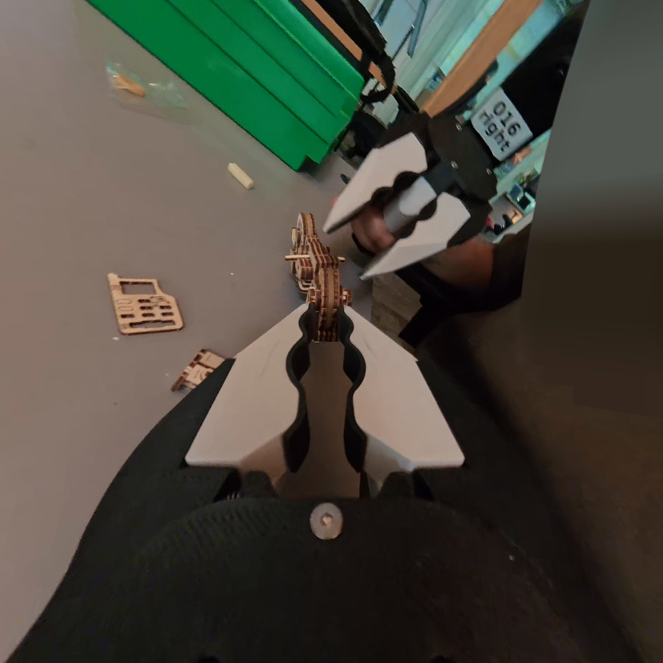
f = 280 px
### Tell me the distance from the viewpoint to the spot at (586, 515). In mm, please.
129

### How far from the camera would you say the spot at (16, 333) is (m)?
0.115

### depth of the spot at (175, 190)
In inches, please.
8.4

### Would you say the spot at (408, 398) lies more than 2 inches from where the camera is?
yep

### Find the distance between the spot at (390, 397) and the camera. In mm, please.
80

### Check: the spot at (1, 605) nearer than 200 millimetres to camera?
yep

